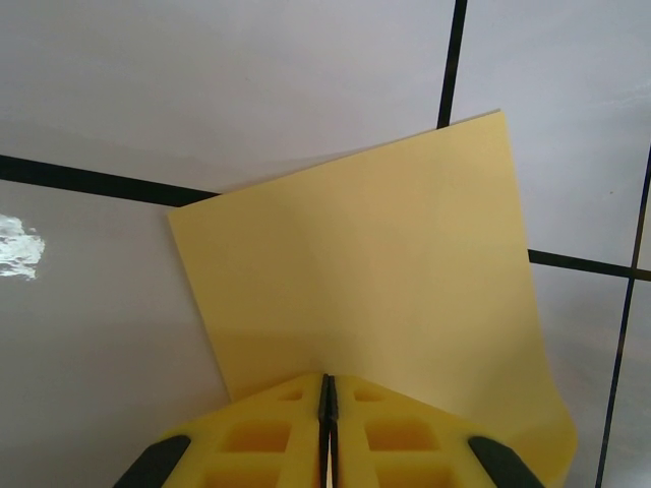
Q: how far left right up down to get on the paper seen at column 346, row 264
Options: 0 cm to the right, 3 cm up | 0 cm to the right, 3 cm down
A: 0 cm to the right, 3 cm up
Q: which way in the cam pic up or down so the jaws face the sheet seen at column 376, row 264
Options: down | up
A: up
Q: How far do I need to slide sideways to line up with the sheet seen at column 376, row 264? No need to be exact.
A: 1 cm to the right
